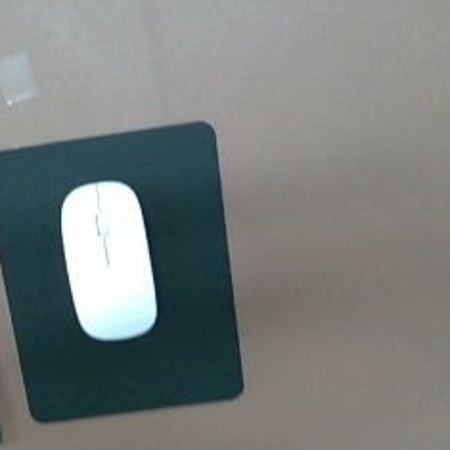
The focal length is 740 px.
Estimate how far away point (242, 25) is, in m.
0.489
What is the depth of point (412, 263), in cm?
53.1
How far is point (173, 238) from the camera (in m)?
0.528
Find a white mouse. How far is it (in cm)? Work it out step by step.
Position in the image: (108, 267)
Endpoints: (95, 182), (121, 339)
Size in the image = √((121 − 95)² + (339 − 182)²) = 159 px
Actual size ≈ 11.3 cm
Distance from the camera = focal length × actual size ÷ size in the image = 740 × 11.3 ÷ 159 = 52.6 cm
